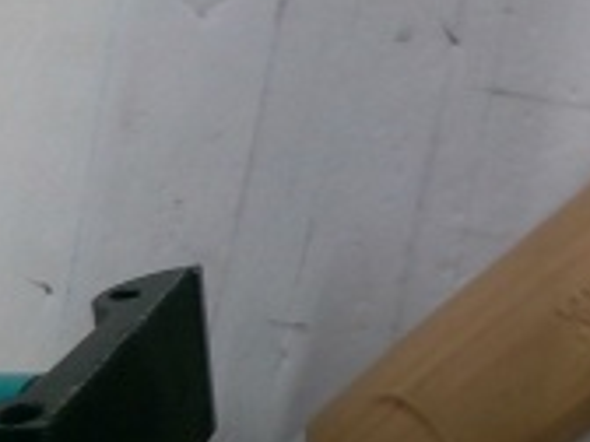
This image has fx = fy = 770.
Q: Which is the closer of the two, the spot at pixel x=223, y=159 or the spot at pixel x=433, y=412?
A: The spot at pixel x=433, y=412
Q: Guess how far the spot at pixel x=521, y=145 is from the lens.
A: 10.1 cm
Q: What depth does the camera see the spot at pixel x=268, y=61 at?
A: 11.2 cm
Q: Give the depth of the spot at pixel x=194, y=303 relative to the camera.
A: 9.2 cm
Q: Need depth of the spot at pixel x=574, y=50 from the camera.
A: 9.9 cm
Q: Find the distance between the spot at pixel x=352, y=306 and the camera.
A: 10.6 cm
